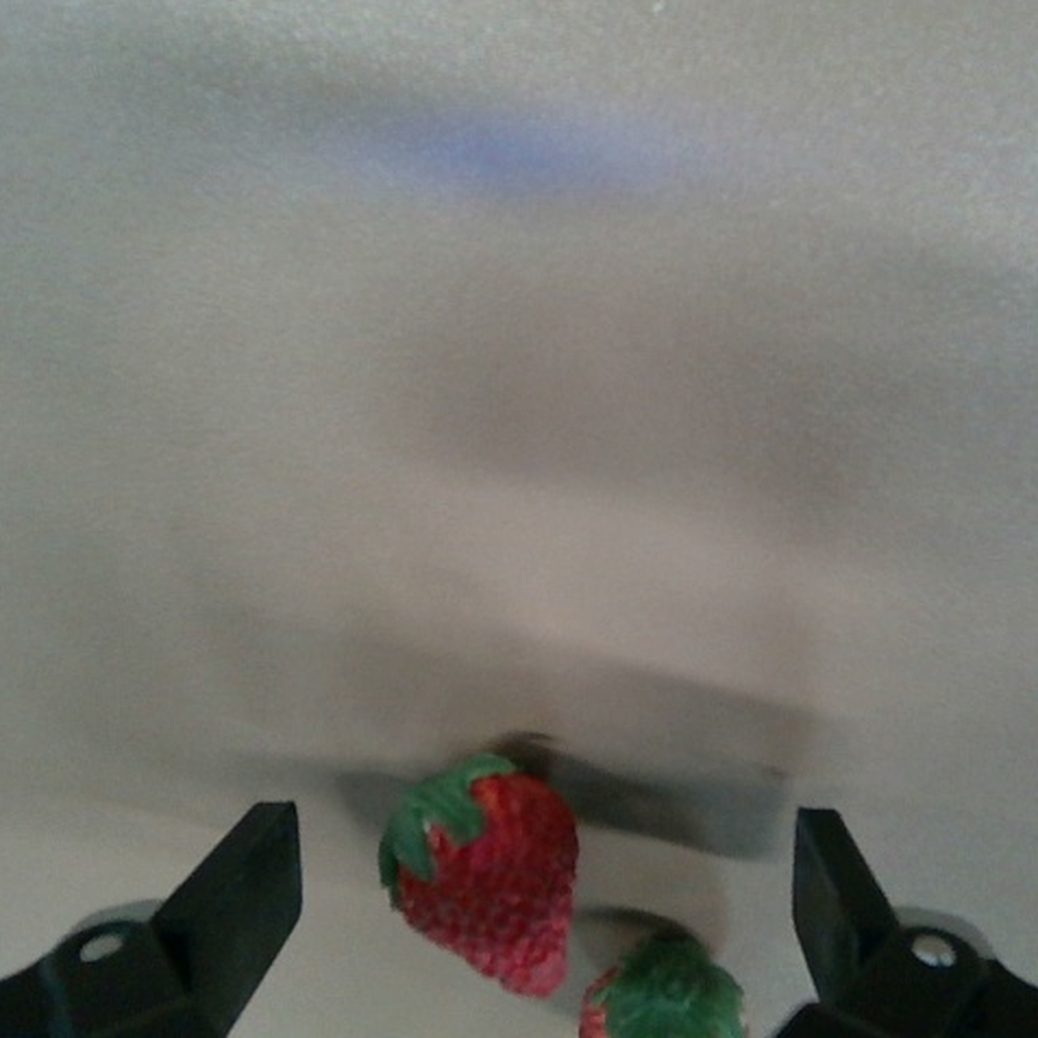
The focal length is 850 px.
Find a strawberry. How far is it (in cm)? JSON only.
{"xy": [477, 854], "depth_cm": 13.1}
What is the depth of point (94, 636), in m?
0.15
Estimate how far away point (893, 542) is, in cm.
13.4
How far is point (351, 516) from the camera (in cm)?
13.7
